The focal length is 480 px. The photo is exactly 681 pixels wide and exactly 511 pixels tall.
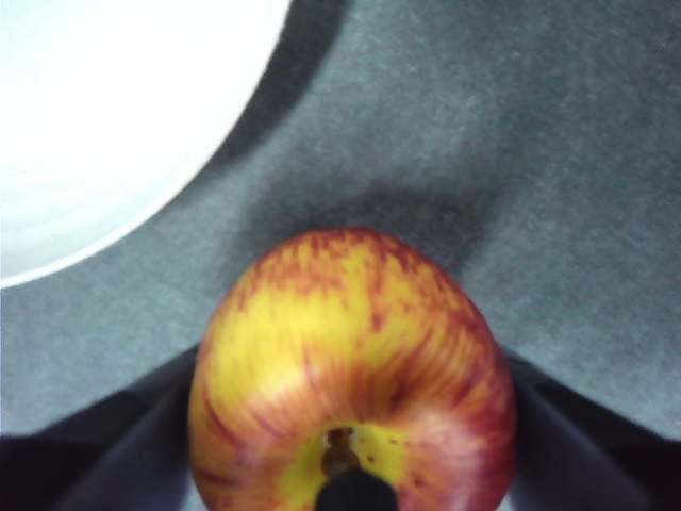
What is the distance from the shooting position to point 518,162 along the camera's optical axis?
13.4 centimetres

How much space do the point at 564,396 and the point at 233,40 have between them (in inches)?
4.05

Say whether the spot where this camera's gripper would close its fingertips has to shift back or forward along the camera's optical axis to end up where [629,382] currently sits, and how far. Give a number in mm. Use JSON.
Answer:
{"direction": "forward", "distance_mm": 19}

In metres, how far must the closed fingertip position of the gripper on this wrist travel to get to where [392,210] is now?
0.041

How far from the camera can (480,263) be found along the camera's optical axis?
0.468ft

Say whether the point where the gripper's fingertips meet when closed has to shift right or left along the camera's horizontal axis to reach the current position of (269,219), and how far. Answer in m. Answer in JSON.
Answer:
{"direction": "left", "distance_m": 0.023}

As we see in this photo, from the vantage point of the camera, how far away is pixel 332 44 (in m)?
0.126

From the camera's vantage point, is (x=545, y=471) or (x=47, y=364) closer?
(x=545, y=471)

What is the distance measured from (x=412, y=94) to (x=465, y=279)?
0.056 metres

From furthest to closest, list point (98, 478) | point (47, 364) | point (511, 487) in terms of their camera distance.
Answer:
point (47, 364)
point (511, 487)
point (98, 478)

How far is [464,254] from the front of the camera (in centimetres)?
14.2

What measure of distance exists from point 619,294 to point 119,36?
0.512ft

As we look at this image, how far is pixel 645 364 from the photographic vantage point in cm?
15.1

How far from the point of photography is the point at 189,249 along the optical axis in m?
0.143

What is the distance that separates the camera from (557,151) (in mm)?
133

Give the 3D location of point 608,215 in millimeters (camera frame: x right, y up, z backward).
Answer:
(74, 11, -138)

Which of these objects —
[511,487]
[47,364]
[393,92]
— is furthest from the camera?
[47,364]

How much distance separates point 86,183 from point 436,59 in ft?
0.321

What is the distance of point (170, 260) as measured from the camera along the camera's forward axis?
0.144 metres

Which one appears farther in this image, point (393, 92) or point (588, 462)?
point (393, 92)

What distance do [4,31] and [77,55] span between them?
0.064 ft

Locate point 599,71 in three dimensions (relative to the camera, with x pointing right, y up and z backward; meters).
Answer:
(0.066, 0.048, -0.127)

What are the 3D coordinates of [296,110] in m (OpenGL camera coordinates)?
(-0.014, 0.039, -0.131)

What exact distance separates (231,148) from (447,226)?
0.214 feet

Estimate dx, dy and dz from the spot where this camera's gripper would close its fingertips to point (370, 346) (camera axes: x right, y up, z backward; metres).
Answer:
(0.004, 0.010, 0.053)

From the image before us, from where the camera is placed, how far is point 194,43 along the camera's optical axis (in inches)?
4.65
